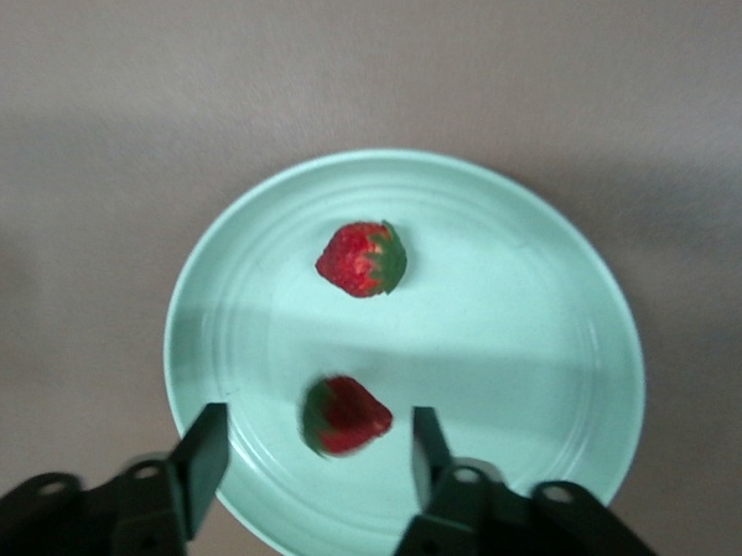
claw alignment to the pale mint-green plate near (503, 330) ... right 76 millimetres, then up 30 millimetres
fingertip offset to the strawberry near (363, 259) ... right 16 millimetres, then up 62 millimetres, then forward 28 millimetres
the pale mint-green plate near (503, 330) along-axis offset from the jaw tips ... 44 millimetres
